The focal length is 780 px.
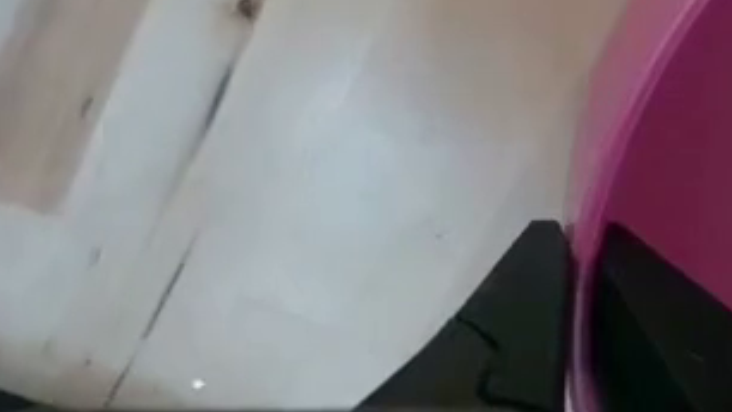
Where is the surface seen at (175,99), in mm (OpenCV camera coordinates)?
(-39, -23, 171)

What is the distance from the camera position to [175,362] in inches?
8.00

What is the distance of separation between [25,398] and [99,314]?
0.03 meters

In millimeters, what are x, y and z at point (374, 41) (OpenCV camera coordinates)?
(2, -34, 162)

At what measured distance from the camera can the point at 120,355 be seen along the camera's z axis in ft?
0.67

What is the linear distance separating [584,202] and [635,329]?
0.02 m

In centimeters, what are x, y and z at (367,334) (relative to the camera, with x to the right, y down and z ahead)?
(0.1, 3.1, 19.7)

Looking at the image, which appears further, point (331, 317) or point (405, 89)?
point (331, 317)

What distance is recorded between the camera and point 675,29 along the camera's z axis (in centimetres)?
8.2

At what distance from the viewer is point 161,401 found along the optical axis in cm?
20.9

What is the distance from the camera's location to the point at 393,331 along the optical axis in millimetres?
196

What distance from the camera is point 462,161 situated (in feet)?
0.57

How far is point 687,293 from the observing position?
7.9 centimetres

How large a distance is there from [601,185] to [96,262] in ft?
0.44

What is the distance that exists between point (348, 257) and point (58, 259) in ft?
0.21

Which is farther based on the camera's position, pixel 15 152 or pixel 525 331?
pixel 15 152

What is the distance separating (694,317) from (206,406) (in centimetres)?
15.7

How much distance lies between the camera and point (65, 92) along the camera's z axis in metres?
0.17

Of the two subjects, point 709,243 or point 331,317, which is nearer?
point 709,243

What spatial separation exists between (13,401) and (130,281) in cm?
4.4

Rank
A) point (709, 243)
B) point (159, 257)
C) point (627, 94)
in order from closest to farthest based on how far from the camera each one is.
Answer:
point (627, 94) → point (709, 243) → point (159, 257)

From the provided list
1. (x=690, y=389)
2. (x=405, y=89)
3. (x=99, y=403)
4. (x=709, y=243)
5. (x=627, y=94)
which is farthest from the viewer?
(x=99, y=403)

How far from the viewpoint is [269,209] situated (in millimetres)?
182
